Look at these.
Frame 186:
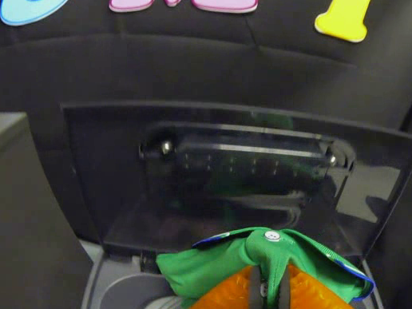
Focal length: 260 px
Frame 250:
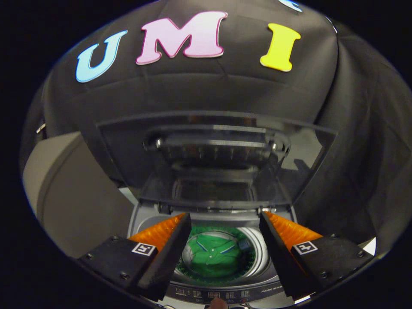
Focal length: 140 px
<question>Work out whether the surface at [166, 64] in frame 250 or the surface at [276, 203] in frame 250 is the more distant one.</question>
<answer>The surface at [166, 64] in frame 250.</answer>
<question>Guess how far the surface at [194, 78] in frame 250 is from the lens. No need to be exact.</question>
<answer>505 millimeters.</answer>
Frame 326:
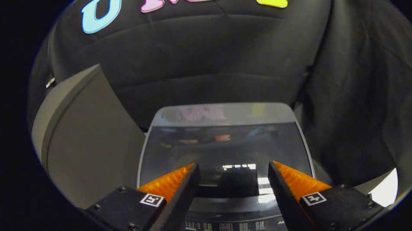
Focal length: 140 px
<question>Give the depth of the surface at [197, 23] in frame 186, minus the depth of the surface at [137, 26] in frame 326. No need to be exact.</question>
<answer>149 millimeters.</answer>
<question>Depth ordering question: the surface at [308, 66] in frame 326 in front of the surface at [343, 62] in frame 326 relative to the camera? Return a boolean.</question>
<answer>False</answer>
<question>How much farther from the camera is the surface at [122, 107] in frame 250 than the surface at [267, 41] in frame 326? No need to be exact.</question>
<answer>98 millimeters.</answer>
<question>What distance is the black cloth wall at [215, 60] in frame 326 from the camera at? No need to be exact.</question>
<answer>565 millimeters.</answer>
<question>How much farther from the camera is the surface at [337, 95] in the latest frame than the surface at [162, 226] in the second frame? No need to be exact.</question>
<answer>351 millimeters.</answer>
